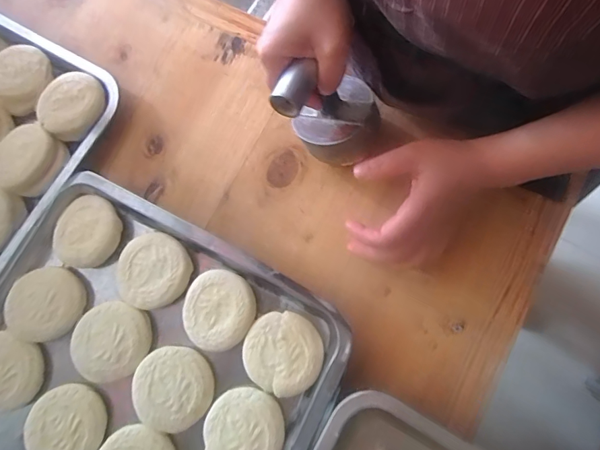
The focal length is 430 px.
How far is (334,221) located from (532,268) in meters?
0.196

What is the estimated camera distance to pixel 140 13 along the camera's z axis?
526mm

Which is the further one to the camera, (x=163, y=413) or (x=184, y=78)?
(x=184, y=78)

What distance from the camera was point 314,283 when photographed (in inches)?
16.85

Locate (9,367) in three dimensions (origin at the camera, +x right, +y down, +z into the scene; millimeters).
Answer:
(-267, 130, 442)

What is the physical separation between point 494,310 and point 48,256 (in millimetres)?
450

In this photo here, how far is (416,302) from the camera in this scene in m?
0.411

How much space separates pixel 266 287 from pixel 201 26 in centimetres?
31.5

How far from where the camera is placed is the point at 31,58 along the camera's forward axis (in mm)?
502

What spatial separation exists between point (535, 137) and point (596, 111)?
4.6 cm

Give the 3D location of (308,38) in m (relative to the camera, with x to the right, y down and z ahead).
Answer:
(0.007, -0.144, 0.320)

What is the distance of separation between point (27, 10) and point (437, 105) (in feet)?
1.726

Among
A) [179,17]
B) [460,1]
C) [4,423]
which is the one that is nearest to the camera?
[460,1]

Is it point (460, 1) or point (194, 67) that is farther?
point (194, 67)

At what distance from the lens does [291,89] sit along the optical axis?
0.334 m

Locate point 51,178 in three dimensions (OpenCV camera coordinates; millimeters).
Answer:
(-261, -51, 482)

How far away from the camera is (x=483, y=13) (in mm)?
190

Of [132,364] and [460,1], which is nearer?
[460,1]

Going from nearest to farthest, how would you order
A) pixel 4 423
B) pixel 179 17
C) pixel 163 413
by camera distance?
pixel 163 413 < pixel 4 423 < pixel 179 17

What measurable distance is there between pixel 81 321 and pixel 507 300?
400 millimetres

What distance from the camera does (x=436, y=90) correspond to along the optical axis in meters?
0.352

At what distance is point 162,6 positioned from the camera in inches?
20.38

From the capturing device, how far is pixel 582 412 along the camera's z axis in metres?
0.985
